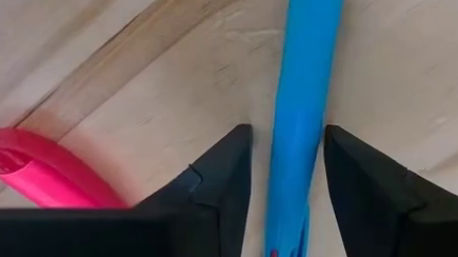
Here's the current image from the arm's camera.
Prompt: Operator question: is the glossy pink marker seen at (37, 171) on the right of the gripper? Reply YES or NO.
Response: NO

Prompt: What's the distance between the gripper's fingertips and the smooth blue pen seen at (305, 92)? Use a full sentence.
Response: Measured at the fingertips, my distance to the smooth blue pen seen at (305, 92) is 0.027 m.

